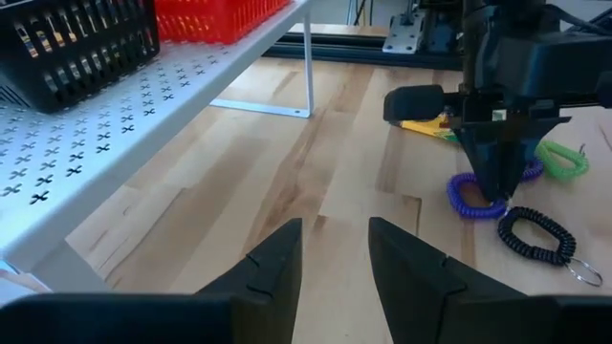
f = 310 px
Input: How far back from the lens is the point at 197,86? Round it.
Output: about 0.18 meters
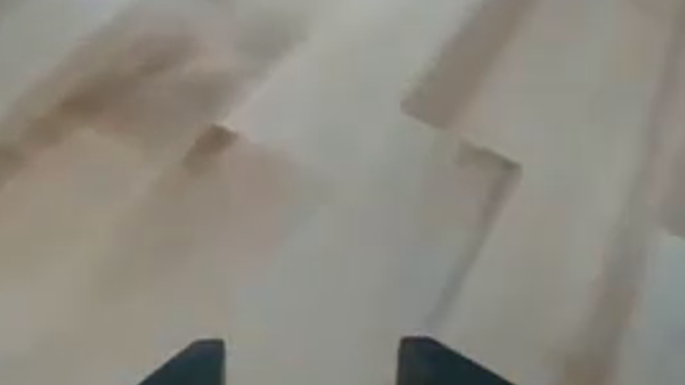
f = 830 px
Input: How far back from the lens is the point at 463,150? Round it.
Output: about 0.27 meters
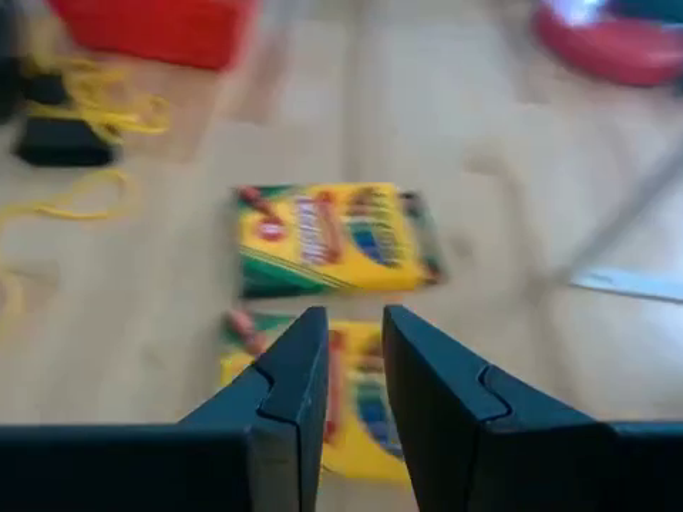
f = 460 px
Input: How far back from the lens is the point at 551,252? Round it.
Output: about 0.29 meters
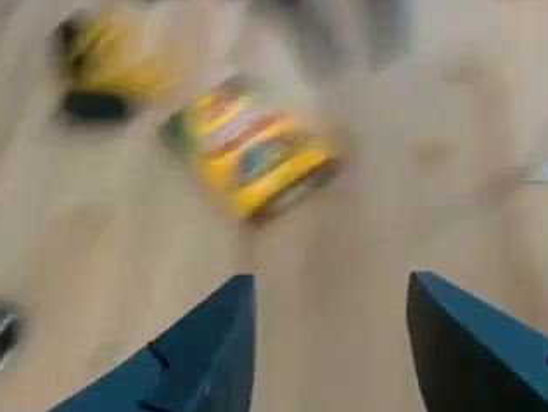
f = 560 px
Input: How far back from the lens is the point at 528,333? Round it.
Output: about 0.08 meters
